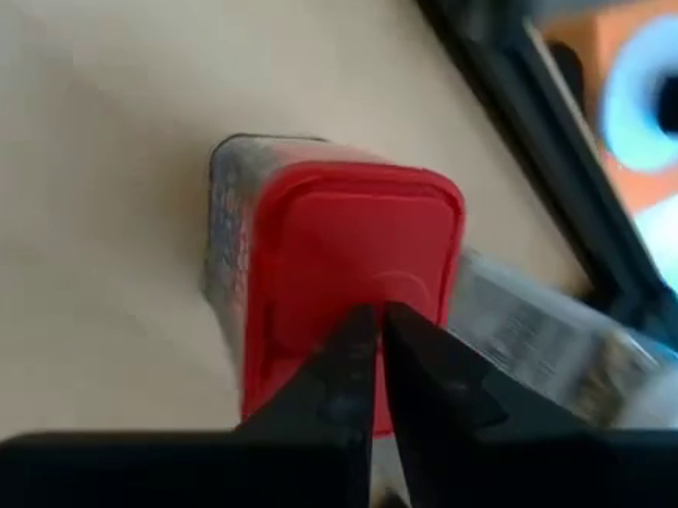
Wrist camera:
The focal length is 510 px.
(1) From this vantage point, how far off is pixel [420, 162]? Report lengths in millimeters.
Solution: 199 mm
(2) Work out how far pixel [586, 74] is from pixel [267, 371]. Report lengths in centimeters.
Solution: 113.8 cm
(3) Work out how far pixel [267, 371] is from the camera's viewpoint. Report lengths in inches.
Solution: 4.1 in
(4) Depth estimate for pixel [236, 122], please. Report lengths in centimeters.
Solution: 16.8 cm
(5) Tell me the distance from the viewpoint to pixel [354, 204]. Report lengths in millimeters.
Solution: 100 mm
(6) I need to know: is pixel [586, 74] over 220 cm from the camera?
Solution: No
